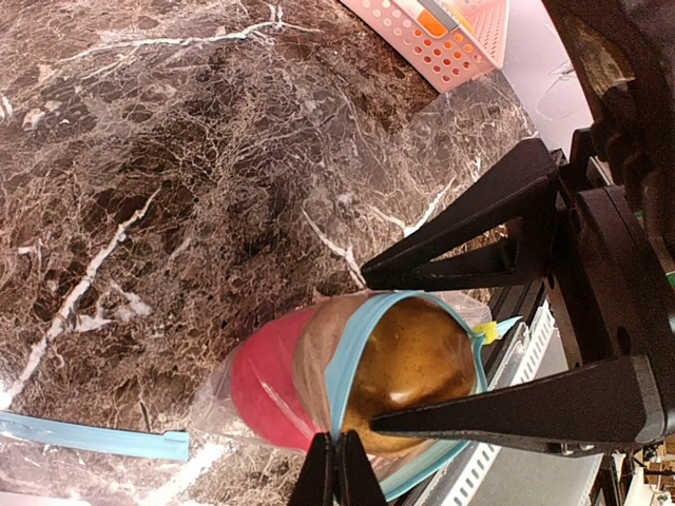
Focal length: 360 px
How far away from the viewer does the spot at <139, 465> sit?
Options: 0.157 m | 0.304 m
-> 0.157 m
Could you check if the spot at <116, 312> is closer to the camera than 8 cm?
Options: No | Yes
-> No
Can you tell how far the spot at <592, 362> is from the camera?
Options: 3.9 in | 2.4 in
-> 3.9 in
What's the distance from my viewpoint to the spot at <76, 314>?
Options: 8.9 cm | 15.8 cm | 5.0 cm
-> 15.8 cm
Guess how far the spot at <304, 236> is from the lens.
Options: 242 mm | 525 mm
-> 242 mm
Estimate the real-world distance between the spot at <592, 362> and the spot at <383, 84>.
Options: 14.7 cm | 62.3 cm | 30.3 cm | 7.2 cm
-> 30.3 cm
